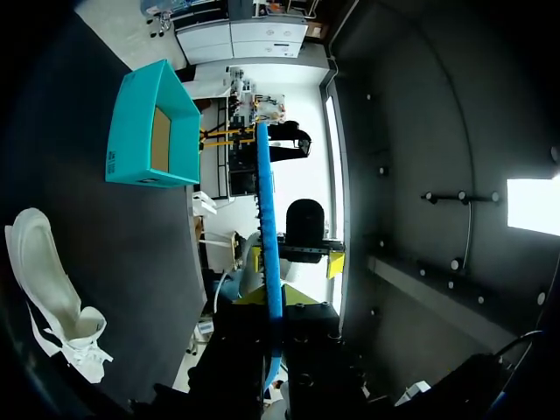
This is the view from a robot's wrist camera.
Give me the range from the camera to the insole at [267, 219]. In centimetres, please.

8.6cm from the camera.

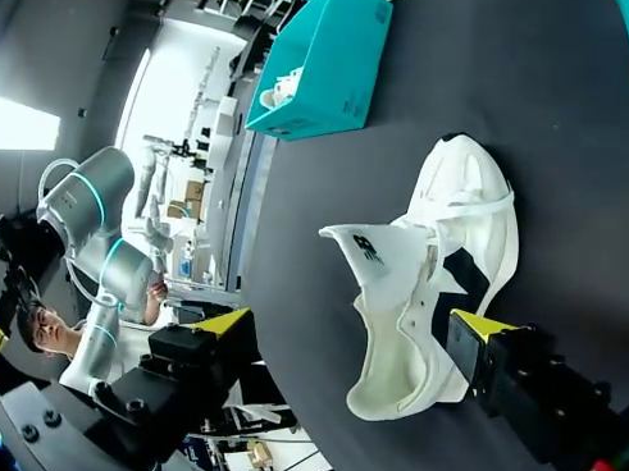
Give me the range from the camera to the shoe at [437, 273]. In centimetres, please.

18.6cm from the camera.

